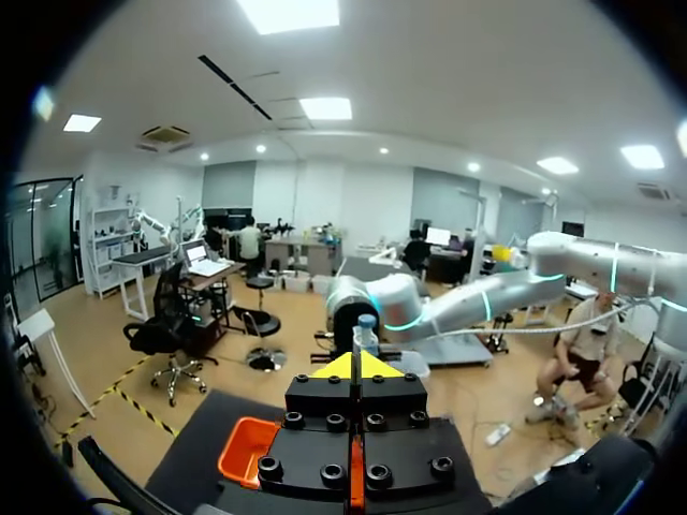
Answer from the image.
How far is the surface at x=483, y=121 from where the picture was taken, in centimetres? 204.0 cm
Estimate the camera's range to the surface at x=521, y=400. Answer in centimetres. 129.7 cm
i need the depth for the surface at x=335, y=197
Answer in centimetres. 474.2 cm
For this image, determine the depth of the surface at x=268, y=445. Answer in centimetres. 36.6 cm
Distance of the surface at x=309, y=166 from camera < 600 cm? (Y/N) Y
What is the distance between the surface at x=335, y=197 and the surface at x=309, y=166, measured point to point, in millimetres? 928 mm
